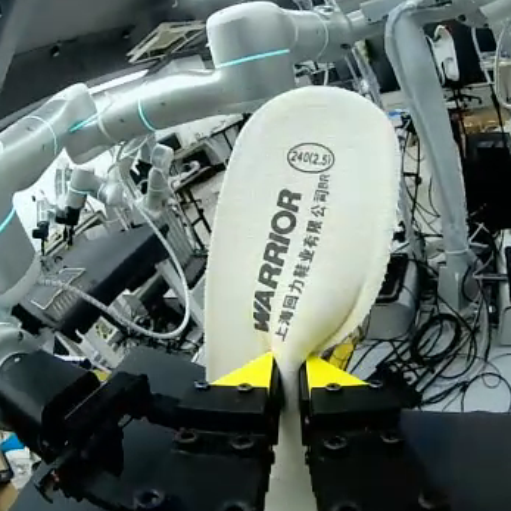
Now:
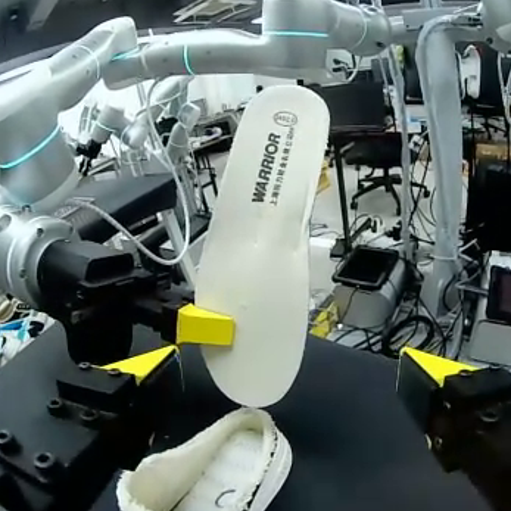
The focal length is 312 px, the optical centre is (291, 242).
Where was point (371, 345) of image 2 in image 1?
[400, 355]
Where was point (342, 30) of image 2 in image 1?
[302, 40]
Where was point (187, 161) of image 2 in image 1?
[171, 203]
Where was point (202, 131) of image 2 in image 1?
[180, 167]
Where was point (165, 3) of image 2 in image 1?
[116, 45]
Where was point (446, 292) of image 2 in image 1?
[465, 283]
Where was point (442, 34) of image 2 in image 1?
[409, 20]
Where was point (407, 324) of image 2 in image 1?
[431, 325]
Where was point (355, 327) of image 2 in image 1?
[379, 340]
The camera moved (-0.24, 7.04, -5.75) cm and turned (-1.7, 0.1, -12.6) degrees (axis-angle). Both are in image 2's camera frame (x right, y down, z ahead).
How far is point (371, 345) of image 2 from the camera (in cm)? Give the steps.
In image 1: (400, 355)
Lens distortion: too large to triangulate
Estimated depth ≈ 112.6 cm
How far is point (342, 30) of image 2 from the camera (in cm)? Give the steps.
In image 1: (302, 40)
Lens distortion: too large to triangulate
Estimated depth ≈ 54.5 cm
